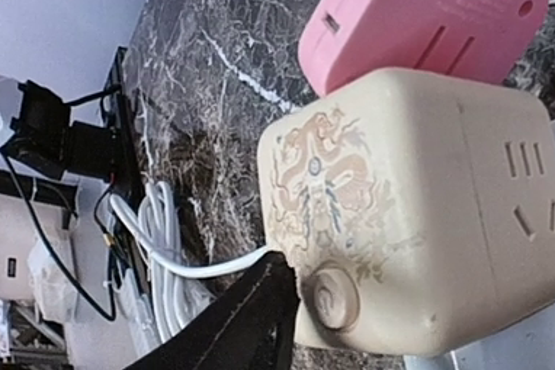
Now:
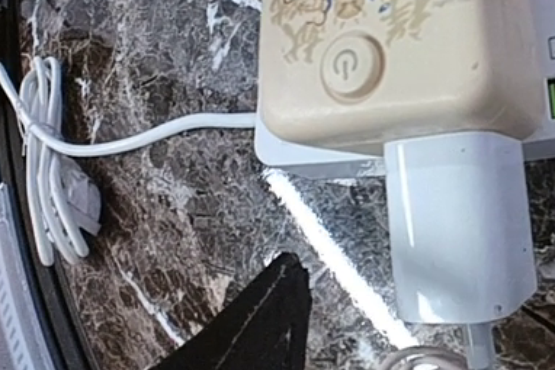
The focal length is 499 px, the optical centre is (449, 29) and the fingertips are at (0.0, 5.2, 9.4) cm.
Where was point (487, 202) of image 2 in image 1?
out of view
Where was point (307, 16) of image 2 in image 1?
[294, 239]
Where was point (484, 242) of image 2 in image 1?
out of view
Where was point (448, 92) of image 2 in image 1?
[413, 340]
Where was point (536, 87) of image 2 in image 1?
out of view
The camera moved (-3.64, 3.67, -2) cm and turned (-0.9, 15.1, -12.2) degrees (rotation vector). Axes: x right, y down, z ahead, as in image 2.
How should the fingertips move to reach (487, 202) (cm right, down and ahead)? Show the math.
In image 1: out of view, so can't triangulate
Depth ≈ 9.7 cm
Right of the camera ≈ 0.8 cm
Down from the camera ≈ 3.5 cm
Offset = (right, down, depth) − fingertips = (0.8, 3.5, 9.7) − (0.0, 5.2, 9.4) = (0.8, -1.7, 0.3) cm
Between the fingers? maybe
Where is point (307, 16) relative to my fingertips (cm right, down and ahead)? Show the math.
In image 1: (294, 239)
Lens distortion: large, but it has little effect on this depth
Corrected for the turn = (294, 239) rotated by (0.9, -15.1, 12.2) degrees = (87, 201)
Parallax in x = 87 − 307 = -220 px
Pixels from centre = 87 − 449 = -362 px
Depth = (focal length × move right − pixels from centre × move ahead) ÷ parallax = (499 × (-3.64) − (-362) × (-2)) ÷ (-220) = (-1816.36 − 724) ÷ (-220) = -2540.36 ÷ (-220) = 11.5 cm
Right of the camera = (x − centre x) × depth ÷ focal length = (307 − 449) × 11.5 ÷ 499 = -3.3 cm
Down from the camera = (y − centre y) × depth ÷ focal length = (16 − 29) × 11.5 ÷ 499 = -0.3 cm
Offset = (right, down, depth) − fingertips = (-3.3, -0.3, 11.5) − (0.0, 5.2, 9.4) = (-3.3, -5.5, 2.1) cm
Between the fingers? no
